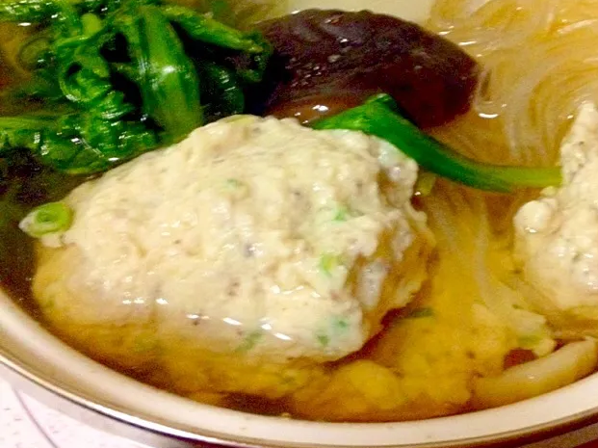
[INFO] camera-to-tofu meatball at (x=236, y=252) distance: 25 centimeters.
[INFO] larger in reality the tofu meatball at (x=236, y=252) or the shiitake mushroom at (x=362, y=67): The tofu meatball.
